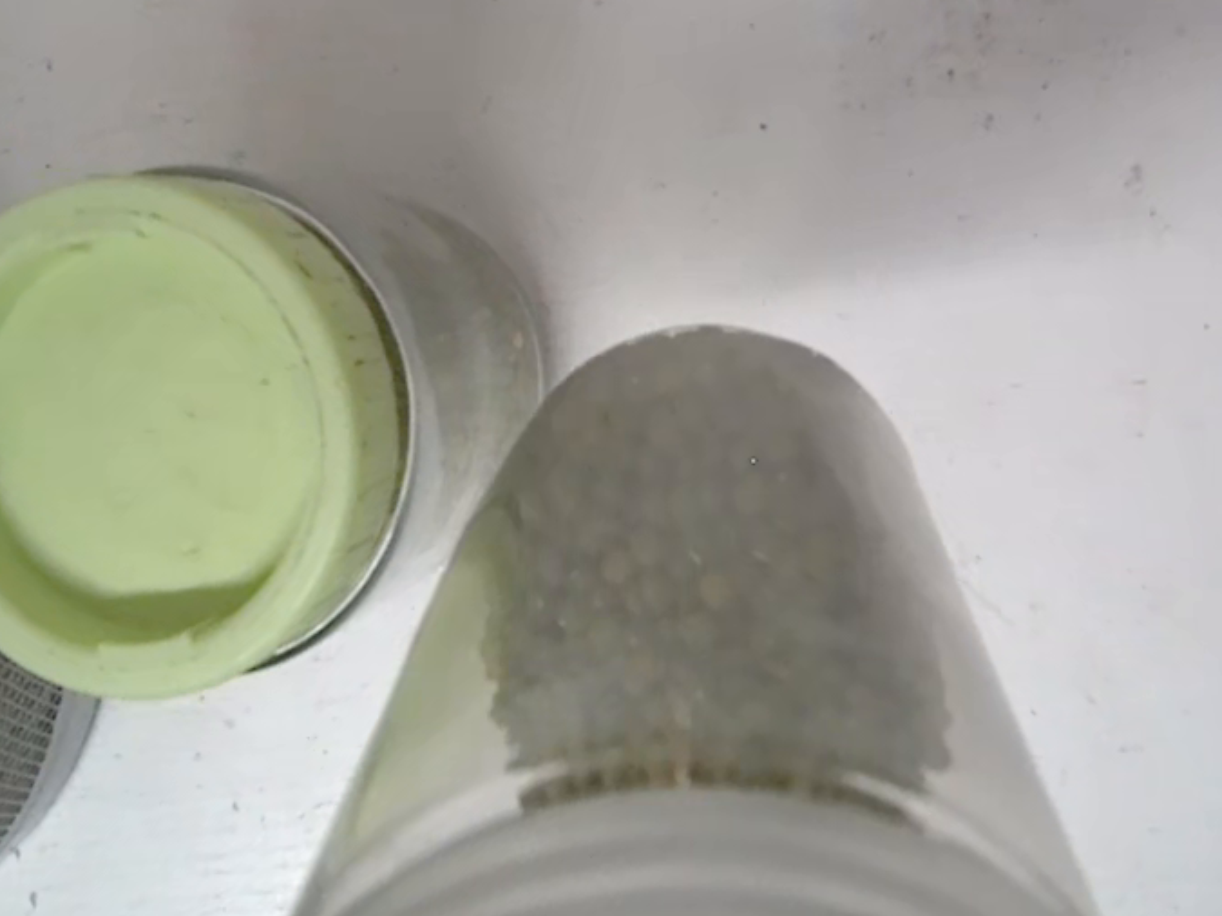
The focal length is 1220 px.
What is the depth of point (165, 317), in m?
0.199
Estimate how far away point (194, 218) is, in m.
0.192
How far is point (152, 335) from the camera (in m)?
0.200
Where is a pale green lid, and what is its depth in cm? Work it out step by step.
Pixel: (145, 375)
Endpoints: (150, 176), (150, 696)
Size in the image = 696 − 176 = 520 px
True size ≈ 7.9 cm
Distance = focal length × true size ÷ size in the image = 1220 × 7.9 ÷ 520 = 18.5 cm
